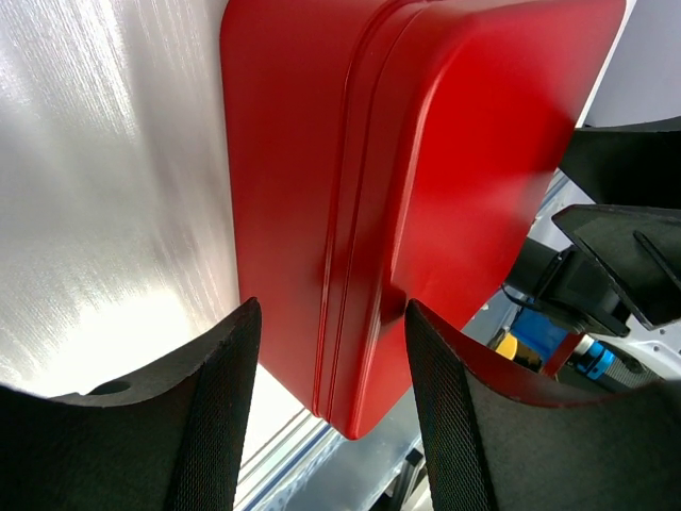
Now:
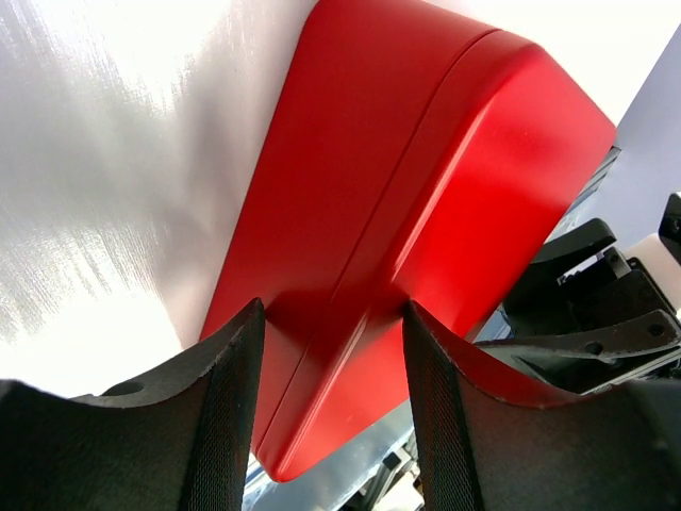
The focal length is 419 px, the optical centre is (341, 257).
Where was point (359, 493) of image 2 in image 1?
[385, 494]
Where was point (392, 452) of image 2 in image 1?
[413, 449]
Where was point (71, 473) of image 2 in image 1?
on the gripper
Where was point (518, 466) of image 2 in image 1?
on the gripper
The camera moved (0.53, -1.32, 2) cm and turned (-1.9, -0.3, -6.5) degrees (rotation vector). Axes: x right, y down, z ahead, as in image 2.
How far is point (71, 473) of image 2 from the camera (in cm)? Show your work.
Same point in image 1: it moves with the camera, so can't triangulate
Depth ~ 4.2 cm
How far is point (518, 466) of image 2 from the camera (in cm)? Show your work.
Same point in image 1: it moves with the camera, so can't triangulate
Depth ~ 5.4 cm
